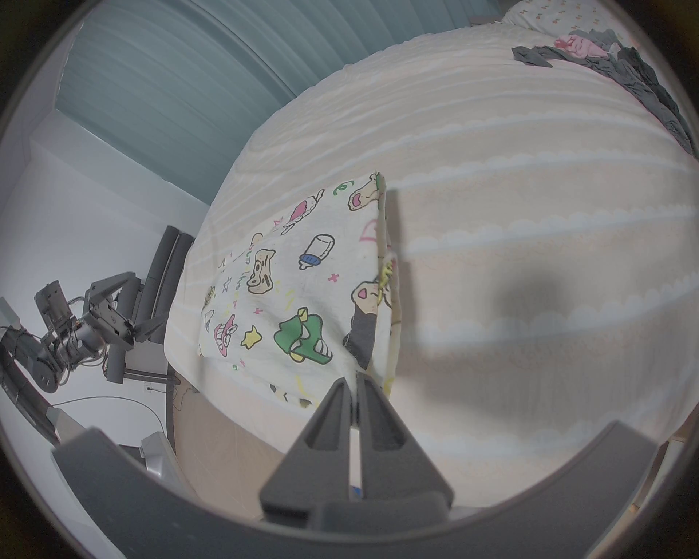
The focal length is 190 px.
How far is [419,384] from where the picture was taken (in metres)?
0.12

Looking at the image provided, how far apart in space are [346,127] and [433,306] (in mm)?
364

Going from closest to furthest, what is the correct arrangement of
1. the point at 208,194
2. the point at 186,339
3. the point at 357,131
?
the point at 357,131
the point at 186,339
the point at 208,194

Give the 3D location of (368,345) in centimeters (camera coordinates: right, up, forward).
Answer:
(1.1, -3.7, 10.3)

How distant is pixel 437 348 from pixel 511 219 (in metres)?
0.12

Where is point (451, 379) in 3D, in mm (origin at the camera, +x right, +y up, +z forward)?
(67, -66, 106)

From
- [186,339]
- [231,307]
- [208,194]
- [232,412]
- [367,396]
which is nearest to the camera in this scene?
[367,396]

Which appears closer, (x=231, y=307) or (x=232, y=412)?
(x=231, y=307)

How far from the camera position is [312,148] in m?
0.34

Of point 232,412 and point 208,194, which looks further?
point 208,194

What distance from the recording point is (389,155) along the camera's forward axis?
0.683ft

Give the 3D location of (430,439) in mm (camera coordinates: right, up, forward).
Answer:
(54, -107, 97)

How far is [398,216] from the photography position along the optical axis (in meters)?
0.17

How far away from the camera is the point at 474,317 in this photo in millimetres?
112

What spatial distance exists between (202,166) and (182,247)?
0.86 metres

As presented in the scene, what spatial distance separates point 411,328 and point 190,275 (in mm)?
711

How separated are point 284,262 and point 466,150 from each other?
214 millimetres

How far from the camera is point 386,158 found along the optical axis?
0.21 metres

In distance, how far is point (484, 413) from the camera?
87 mm

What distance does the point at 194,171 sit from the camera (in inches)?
55.87

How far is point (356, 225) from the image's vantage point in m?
0.13

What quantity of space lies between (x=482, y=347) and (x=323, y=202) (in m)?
0.17

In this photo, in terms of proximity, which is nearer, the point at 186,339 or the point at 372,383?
the point at 372,383
